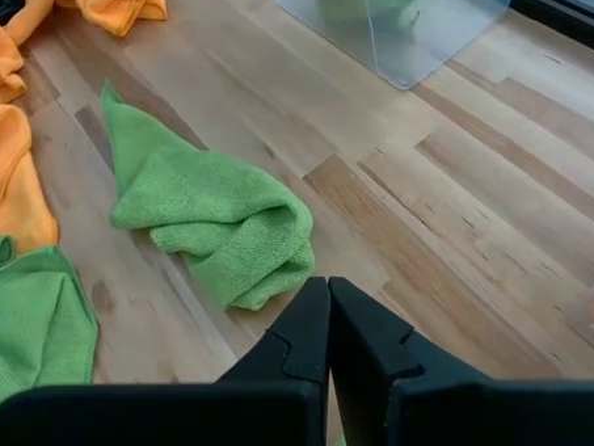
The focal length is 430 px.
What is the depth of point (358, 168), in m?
0.371
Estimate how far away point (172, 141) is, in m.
0.407
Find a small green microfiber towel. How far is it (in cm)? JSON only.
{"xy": [220, 214], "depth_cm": 33.7}
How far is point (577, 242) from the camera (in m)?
0.308
